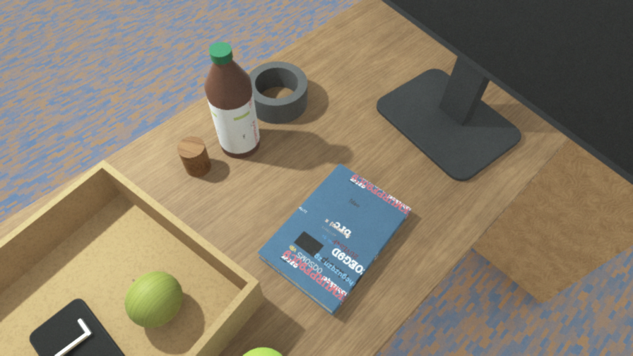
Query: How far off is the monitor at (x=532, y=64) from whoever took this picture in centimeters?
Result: 56.0 cm.
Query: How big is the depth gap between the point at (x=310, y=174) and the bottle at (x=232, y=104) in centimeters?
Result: 9.4 cm.
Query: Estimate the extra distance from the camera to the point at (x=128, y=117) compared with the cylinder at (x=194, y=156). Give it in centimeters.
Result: 129.9 cm.
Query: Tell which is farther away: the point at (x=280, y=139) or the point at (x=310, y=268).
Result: The point at (x=280, y=139).
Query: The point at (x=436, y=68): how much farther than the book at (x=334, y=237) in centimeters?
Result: 21.0 cm.
